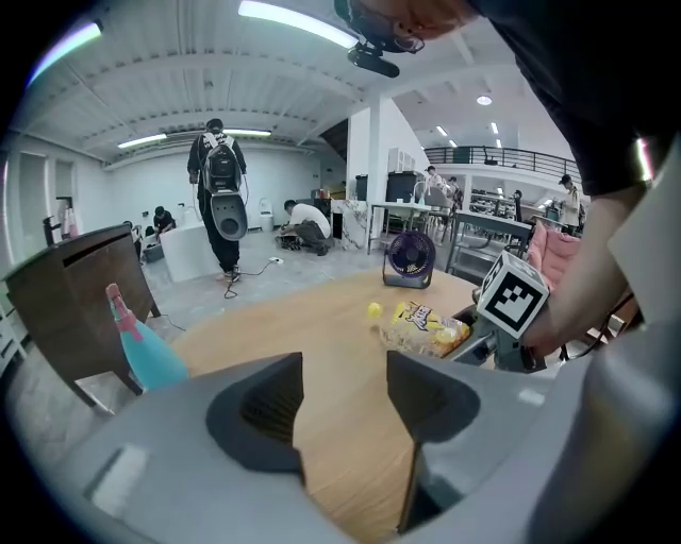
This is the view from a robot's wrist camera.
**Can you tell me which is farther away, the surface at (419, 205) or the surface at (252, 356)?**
The surface at (419, 205)

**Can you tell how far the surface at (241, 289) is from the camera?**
1.36 m

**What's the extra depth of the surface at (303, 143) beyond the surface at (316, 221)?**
1.69 m

